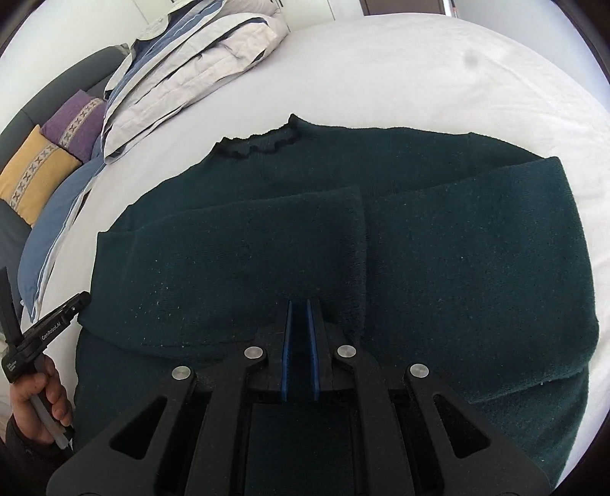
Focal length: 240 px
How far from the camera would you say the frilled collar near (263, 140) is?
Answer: 23.3 centimeters.
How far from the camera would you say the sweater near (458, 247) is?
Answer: 11.0 centimeters.
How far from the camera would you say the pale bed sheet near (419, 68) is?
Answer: 25.1 centimeters.
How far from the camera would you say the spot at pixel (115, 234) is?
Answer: 24.2 centimeters.
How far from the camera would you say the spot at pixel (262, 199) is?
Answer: 17.1 centimeters.
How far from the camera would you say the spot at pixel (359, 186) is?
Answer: 15.8 centimeters.
